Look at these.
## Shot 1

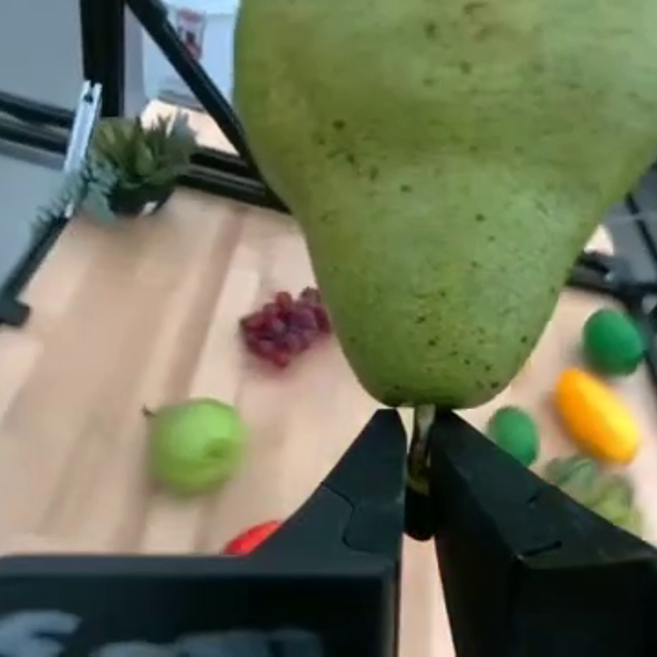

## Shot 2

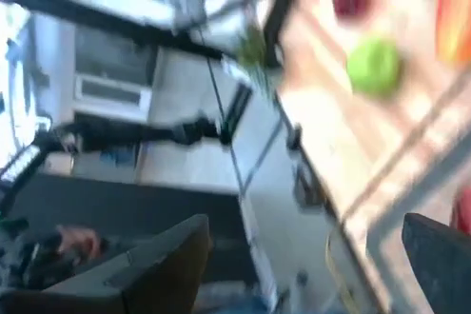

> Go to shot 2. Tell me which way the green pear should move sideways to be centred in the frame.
left
